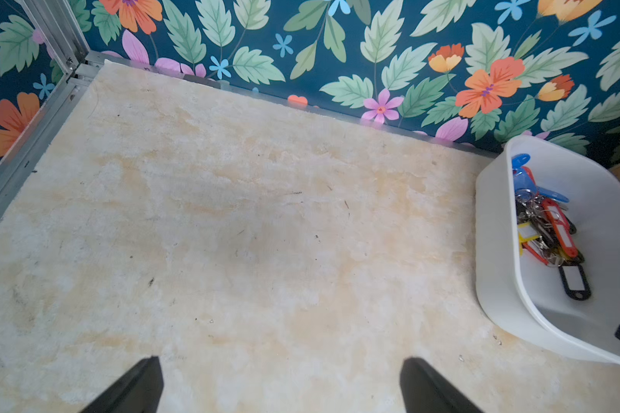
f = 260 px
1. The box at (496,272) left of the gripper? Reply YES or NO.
NO
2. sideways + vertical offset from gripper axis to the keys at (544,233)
right 13.6 inches; down 3.1 inches
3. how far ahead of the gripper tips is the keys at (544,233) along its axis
~9.6 inches
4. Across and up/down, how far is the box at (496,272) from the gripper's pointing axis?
right 8.7 inches; down 3.1 inches
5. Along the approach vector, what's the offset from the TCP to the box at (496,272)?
~6.3 inches
